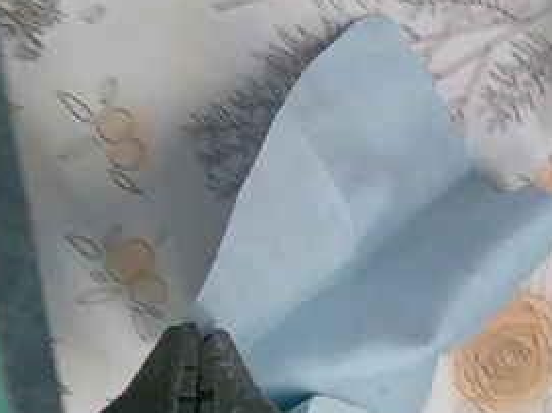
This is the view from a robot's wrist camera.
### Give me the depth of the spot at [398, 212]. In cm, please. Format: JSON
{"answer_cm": 22.4}

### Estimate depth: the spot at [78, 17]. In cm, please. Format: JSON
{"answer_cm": 19.9}

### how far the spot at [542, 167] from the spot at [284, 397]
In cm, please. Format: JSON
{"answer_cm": 11.0}

